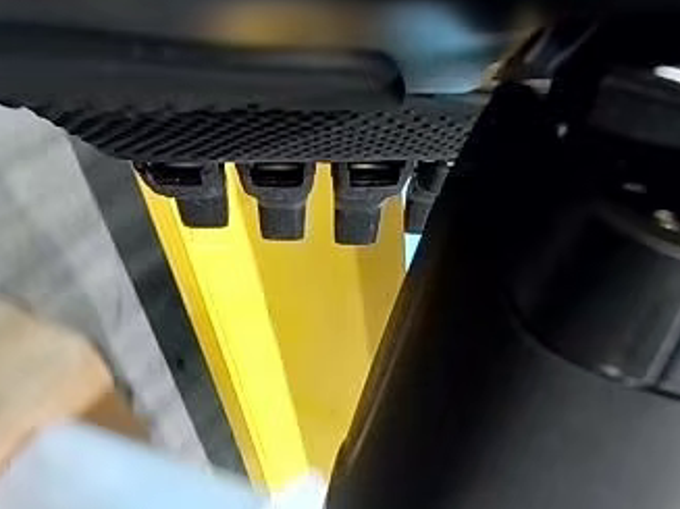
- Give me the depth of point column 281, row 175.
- Maybe 164 mm.
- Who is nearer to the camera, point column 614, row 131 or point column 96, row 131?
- The closer one is point column 614, row 131.
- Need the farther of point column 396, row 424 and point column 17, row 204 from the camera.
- I'd go with point column 17, row 204.
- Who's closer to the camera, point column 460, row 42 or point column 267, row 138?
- Point column 460, row 42 is in front.
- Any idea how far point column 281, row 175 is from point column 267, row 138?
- It's about 65 mm.
